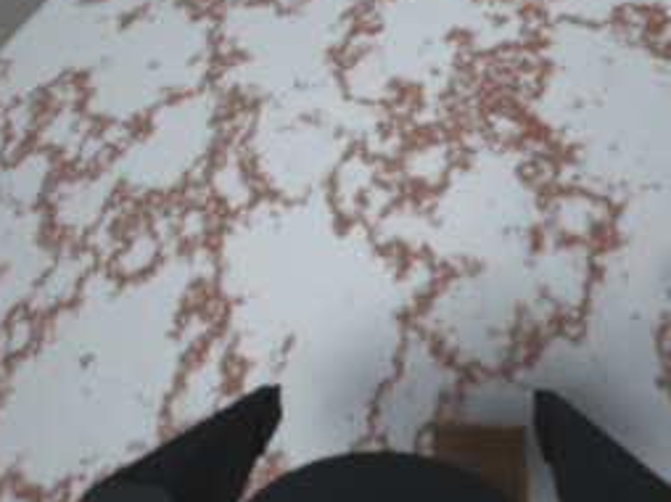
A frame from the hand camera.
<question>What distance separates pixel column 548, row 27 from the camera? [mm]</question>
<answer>Approximately 233 millimeters</answer>
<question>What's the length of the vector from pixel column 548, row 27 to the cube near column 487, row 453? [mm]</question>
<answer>Approximately 199 millimeters</answer>
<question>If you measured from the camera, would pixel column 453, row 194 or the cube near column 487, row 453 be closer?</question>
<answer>The cube near column 487, row 453</answer>
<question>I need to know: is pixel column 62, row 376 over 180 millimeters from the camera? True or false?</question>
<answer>True</answer>
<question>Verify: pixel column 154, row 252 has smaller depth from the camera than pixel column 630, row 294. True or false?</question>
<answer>False</answer>
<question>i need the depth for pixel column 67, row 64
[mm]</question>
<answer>Approximately 395 millimeters</answer>
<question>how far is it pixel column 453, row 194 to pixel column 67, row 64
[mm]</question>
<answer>Approximately 311 millimeters</answer>
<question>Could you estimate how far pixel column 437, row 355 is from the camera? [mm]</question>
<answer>Approximately 216 millimeters</answer>
